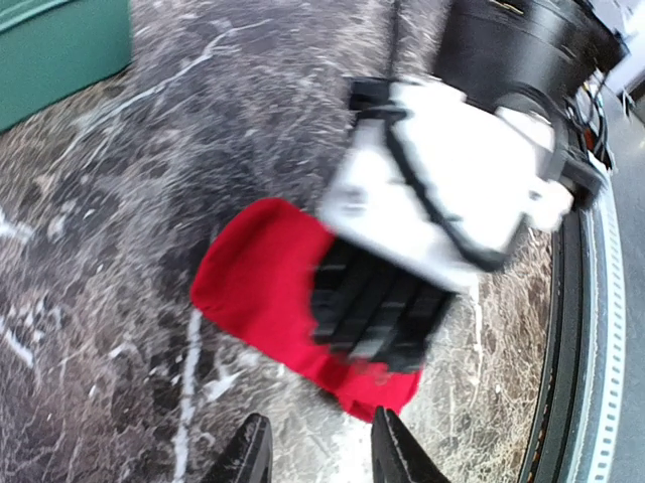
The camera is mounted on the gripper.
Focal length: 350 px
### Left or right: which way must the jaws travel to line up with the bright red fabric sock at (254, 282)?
Left

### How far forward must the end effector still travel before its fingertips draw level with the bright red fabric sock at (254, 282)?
Approx. 87mm

